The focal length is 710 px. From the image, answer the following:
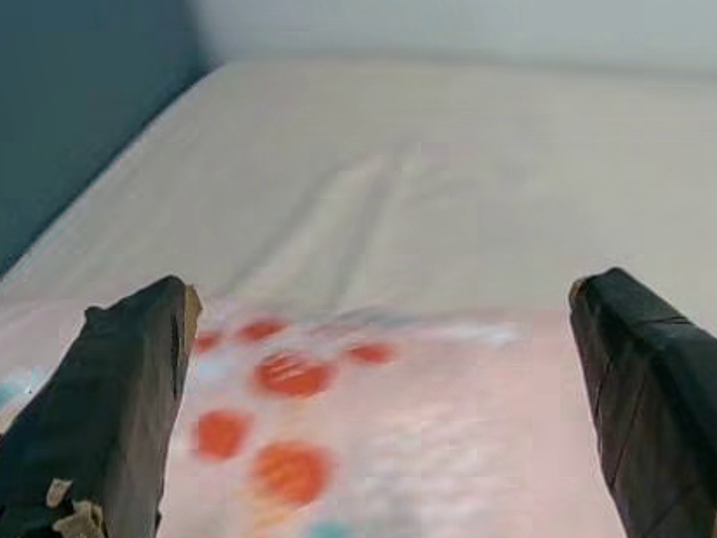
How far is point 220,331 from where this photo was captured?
0.394 m

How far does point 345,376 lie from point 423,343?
0.045 m

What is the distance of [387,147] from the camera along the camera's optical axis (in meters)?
0.771

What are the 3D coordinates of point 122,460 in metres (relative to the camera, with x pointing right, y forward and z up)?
(-0.024, 0.072, -0.020)

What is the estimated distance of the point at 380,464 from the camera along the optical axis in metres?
0.315

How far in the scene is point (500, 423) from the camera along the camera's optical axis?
318 mm

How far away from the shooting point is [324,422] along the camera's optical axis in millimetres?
328

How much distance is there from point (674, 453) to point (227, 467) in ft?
0.862

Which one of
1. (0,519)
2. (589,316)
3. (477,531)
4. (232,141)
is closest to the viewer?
(0,519)

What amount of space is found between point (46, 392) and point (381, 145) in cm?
71.7

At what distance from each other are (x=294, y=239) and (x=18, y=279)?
28.6 cm

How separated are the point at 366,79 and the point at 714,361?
82.2 centimetres

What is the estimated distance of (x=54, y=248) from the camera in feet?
2.400

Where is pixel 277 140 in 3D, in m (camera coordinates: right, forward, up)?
(-0.095, 0.807, 0.149)

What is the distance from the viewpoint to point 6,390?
1.202 feet

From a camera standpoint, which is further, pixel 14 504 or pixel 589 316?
pixel 589 316

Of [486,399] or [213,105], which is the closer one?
[486,399]

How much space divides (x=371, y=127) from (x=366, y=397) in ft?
1.674

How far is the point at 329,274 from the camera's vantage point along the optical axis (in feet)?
2.063

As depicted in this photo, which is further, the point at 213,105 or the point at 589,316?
the point at 213,105

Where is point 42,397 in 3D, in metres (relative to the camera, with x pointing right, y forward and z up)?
(-0.034, 0.076, -0.014)

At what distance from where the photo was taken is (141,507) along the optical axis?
0.081m

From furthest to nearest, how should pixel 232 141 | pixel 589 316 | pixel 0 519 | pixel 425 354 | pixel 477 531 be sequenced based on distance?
1. pixel 232 141
2. pixel 425 354
3. pixel 477 531
4. pixel 589 316
5. pixel 0 519
